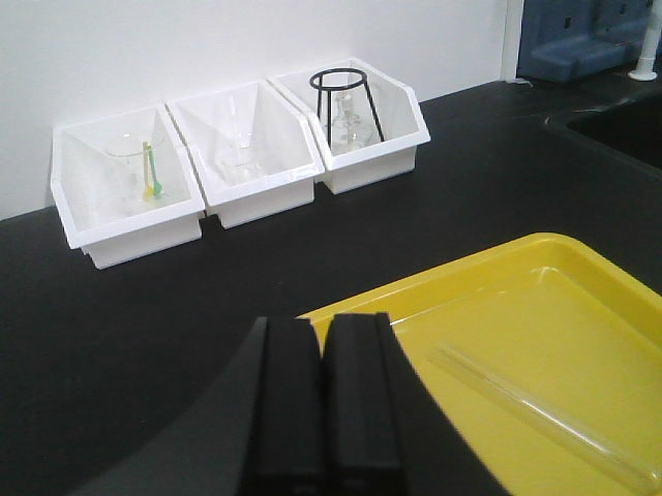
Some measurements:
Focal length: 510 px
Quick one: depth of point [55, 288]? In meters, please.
I'd say 0.598 meters.
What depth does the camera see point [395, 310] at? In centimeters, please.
Close to 49.1 centimeters.
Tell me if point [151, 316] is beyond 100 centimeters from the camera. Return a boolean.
false
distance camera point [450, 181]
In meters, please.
Somewhere near 0.701 meters.
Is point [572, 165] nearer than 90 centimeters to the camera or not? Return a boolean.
true
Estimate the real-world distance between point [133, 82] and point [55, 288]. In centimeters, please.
Straight line: 30.8 centimeters.
